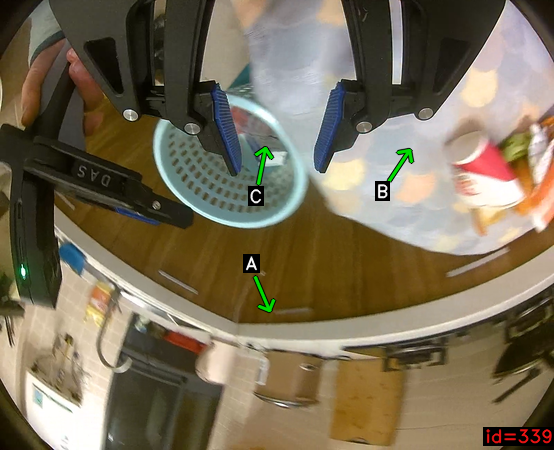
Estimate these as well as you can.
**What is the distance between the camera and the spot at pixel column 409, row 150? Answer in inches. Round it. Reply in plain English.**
The camera is 7 inches from the spot at pixel column 409, row 150.

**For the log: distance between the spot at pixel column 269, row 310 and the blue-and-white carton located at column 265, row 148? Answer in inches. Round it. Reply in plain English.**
Around 20 inches.

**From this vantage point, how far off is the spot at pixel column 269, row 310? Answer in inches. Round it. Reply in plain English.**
Its depth is about 26 inches.

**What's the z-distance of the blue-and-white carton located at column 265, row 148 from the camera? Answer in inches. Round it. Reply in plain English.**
The camera is 17 inches from the blue-and-white carton located at column 265, row 148.

